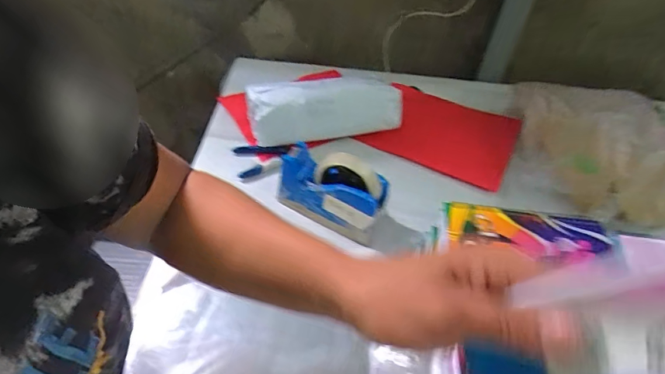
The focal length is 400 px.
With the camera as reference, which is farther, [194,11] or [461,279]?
[194,11]

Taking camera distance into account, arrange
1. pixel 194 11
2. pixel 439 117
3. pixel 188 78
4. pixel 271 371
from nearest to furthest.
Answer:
pixel 271 371
pixel 439 117
pixel 194 11
pixel 188 78

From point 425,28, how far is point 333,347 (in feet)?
2.168

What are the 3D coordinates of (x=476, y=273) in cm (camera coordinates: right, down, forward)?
(6.9, 4.2, 19.4)

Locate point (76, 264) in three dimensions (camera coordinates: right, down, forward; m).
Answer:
(-0.144, 0.044, 0.228)

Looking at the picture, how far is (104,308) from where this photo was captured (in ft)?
0.824

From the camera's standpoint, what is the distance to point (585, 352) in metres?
0.168

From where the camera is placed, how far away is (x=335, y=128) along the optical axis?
0.697 m

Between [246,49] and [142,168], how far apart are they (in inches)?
31.97

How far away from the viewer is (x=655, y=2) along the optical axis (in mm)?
820

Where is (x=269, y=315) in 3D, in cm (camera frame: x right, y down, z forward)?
(-7.4, 15.2, 47.7)

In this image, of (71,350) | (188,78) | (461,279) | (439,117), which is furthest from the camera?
(188,78)

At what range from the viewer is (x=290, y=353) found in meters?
0.458

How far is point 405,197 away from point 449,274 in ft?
1.657

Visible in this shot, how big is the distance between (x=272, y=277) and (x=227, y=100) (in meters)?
0.579

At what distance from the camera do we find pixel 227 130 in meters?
0.714

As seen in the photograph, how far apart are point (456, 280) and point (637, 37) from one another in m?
1.002

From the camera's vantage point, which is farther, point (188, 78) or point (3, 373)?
point (188, 78)

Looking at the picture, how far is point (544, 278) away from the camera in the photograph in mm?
178

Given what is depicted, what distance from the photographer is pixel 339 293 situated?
0.220 metres

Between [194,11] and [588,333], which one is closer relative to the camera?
[588,333]

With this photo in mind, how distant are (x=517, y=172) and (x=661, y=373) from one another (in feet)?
1.836

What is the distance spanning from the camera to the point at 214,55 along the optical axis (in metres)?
1.016
